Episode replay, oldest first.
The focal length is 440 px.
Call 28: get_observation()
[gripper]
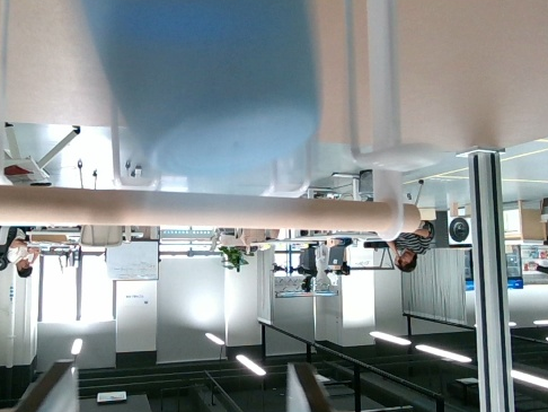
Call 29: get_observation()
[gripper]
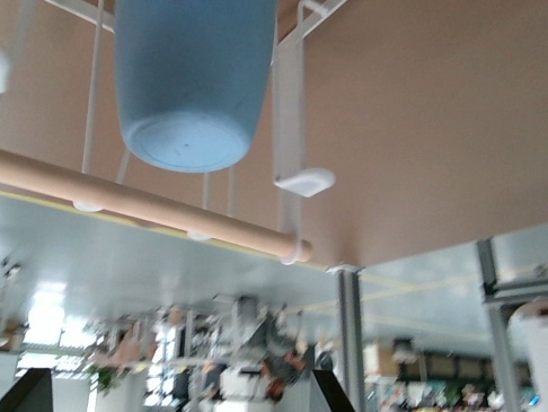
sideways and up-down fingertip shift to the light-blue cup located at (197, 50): 0.005 m right, 0.126 m up
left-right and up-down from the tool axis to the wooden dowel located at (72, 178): 0.052 m left, 0.074 m up
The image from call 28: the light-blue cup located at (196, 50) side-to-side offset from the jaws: 0.007 m right
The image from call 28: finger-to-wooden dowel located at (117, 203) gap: 0.069 m
